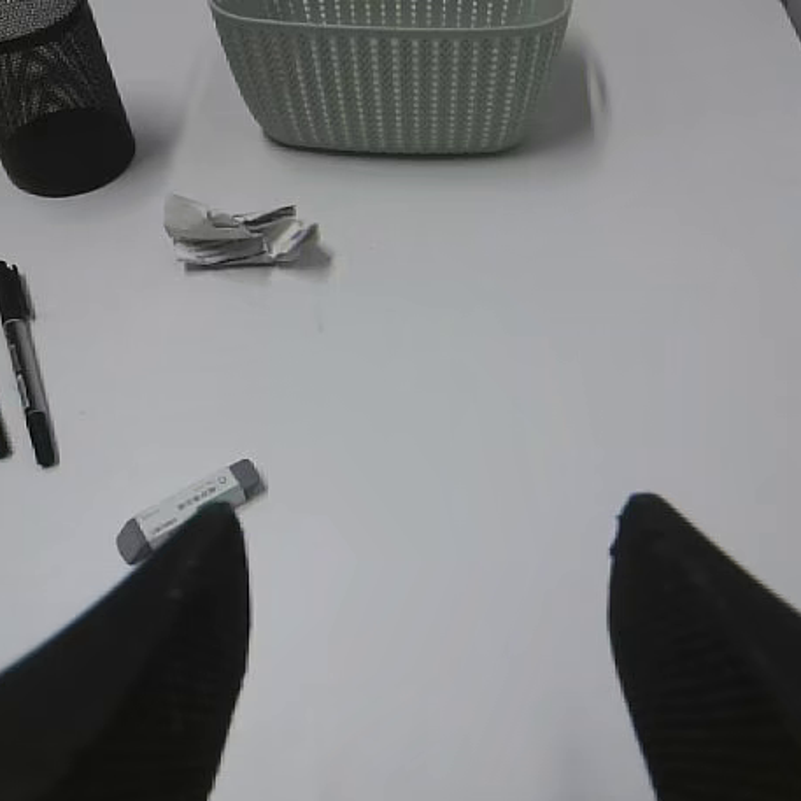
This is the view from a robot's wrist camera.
Prompt: what correction lines the end effector up with the basket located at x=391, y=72? horizontal and vertical
A: left 16 mm, down 35 mm
B: left 16 mm, up 35 mm
Response: B

Prompt: Checking: how far is the basket from my camera right now?
A: 467 mm
B: 758 mm
C: 288 mm
Response: A

